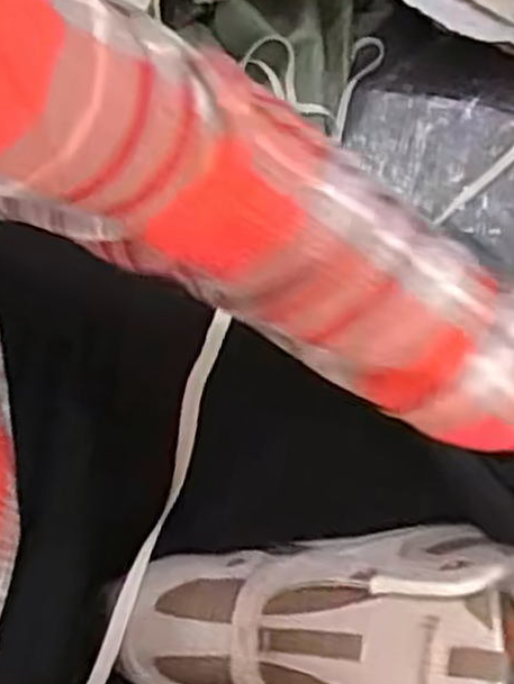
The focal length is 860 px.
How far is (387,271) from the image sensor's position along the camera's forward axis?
310mm

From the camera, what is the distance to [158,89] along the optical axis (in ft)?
0.838

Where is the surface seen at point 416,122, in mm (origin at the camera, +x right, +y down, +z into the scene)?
(135, -185, 703)

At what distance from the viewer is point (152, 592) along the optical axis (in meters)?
0.458

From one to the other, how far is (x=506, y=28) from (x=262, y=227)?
483mm

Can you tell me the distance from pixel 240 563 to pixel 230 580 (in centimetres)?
1.1

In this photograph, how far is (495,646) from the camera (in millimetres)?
373

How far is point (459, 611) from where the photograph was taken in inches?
15.12

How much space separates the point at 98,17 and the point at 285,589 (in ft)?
0.939

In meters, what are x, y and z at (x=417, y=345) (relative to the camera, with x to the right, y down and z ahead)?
(0.060, 0.000, 0.322)

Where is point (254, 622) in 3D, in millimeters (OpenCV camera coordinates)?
(0, 128, 431)

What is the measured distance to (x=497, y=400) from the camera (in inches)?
12.84

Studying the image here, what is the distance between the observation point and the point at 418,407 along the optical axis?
341 mm

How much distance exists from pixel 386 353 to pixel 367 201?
0.059 metres

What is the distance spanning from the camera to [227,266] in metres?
0.307

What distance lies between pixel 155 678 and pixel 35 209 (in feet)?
0.866

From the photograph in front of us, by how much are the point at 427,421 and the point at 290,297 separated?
0.078m

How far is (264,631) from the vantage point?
0.427 m
